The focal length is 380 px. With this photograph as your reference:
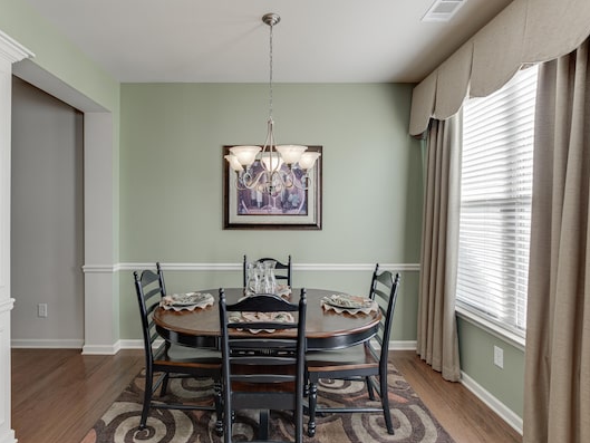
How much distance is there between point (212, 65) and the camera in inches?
129

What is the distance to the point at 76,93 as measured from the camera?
294 cm

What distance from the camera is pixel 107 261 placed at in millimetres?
3575

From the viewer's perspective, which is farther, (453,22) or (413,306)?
(413,306)

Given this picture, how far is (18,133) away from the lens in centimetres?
358

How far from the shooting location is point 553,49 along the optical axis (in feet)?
6.33

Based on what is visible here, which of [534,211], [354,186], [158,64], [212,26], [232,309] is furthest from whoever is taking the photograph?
[354,186]

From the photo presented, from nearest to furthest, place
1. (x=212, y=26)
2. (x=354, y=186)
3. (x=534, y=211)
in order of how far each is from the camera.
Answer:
(x=534, y=211)
(x=212, y=26)
(x=354, y=186)

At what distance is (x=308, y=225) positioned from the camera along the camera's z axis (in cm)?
379

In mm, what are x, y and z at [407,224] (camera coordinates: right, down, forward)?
(1123, 32, 3859)

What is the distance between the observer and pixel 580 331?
1.88 meters

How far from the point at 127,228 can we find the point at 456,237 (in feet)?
10.0

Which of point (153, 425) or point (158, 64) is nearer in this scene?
point (153, 425)

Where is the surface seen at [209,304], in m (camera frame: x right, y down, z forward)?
(-0.57, 0.54, 2.46)

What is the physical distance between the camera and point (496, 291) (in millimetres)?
2761

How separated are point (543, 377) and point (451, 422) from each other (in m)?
0.69

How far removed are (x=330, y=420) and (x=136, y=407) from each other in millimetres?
1335

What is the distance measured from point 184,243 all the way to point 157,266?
0.69 m

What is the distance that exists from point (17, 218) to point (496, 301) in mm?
4314

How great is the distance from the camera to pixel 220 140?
147 inches

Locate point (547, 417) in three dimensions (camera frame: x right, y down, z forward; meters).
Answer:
(1.37, 1.07, 2.16)

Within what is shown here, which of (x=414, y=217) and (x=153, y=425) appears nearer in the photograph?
(x=153, y=425)

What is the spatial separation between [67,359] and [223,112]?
2.78 meters
